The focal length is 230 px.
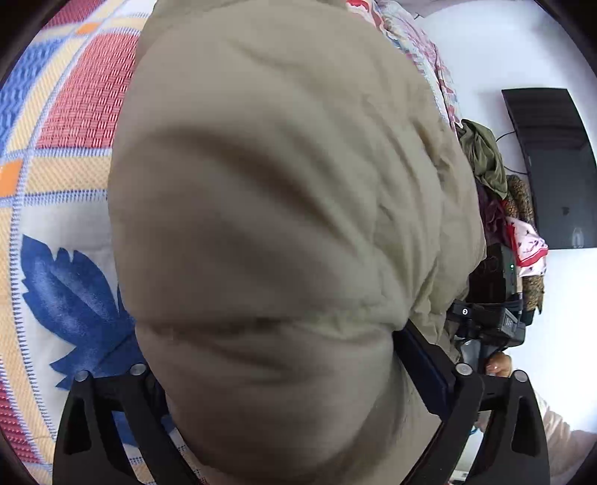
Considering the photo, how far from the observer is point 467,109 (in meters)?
0.650

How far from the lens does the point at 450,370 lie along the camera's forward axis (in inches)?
2.58

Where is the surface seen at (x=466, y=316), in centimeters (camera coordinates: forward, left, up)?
(13.9, -12.7, -4.6)

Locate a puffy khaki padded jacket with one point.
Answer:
(283, 194)

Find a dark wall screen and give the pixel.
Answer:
(552, 168)

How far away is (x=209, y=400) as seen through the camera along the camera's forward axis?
0.189 feet

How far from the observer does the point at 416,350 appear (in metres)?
0.083

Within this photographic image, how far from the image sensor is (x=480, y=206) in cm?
48.7

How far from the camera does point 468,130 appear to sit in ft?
1.568

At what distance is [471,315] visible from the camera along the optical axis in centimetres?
13.6

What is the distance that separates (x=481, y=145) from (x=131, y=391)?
78.0 cm

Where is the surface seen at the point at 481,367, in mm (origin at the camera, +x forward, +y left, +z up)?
(168, -194, -120)

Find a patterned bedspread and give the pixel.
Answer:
(71, 112)

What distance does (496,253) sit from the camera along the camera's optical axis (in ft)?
0.587
